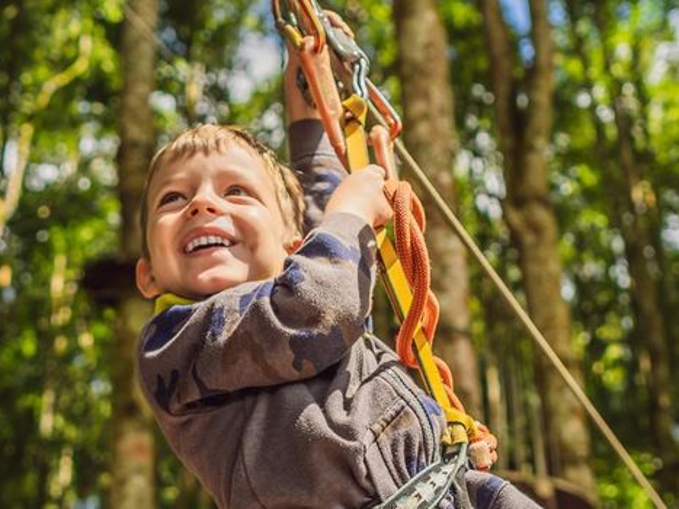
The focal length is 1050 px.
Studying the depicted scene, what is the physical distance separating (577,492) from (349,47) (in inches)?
101

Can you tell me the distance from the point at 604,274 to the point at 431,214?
376 inches

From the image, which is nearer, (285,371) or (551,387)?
(285,371)

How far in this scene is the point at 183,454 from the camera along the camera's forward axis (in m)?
1.44

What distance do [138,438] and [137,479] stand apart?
0.19 metres

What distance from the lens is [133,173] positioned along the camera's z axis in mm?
5355

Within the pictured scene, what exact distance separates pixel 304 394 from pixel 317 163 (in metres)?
0.72

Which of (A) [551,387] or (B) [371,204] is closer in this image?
(B) [371,204]

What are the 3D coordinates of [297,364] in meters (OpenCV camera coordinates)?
(-0.05, 0.13, 1.27)

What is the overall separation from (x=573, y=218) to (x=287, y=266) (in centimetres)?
1149

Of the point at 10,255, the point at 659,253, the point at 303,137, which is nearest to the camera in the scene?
the point at 303,137

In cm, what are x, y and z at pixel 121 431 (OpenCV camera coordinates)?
(-103, 83, 502)

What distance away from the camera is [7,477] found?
614 inches

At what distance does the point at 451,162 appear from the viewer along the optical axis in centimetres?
385

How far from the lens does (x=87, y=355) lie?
14.4m

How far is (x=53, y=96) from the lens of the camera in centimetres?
1255

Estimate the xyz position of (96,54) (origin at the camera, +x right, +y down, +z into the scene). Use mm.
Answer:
(-2782, -2295, 12208)

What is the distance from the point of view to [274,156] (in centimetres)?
162

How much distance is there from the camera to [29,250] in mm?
13465

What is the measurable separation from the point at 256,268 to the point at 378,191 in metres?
0.20

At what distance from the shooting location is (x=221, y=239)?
4.65 feet

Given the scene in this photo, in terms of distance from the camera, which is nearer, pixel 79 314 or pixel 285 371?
pixel 285 371

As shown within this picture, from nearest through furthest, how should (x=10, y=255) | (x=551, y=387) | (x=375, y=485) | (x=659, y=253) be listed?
(x=375, y=485) → (x=551, y=387) → (x=659, y=253) → (x=10, y=255)
